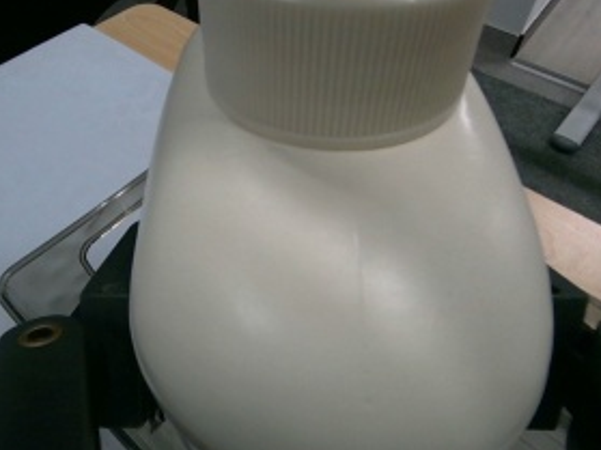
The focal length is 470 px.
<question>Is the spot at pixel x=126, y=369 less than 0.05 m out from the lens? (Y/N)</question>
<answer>N</answer>
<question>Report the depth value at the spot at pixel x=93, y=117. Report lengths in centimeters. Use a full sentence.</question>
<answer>The z-distance from the camera to the spot at pixel x=93, y=117 is 35.0 cm.</answer>
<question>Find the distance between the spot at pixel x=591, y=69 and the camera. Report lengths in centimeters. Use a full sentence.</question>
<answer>The distance from the camera to the spot at pixel x=591, y=69 is 149.1 cm.</answer>
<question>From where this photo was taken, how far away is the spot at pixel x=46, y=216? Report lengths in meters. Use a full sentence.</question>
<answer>The range from the camera to the spot at pixel x=46, y=216 is 0.293 m.</answer>
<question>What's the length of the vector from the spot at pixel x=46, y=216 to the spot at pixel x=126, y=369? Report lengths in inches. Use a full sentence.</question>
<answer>The distance of the spot at pixel x=46, y=216 from the spot at pixel x=126, y=369 is about 10.2 in.</answer>
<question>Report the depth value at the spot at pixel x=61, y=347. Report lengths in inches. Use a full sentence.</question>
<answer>The camera is separated from the spot at pixel x=61, y=347 by 2.5 in.</answer>
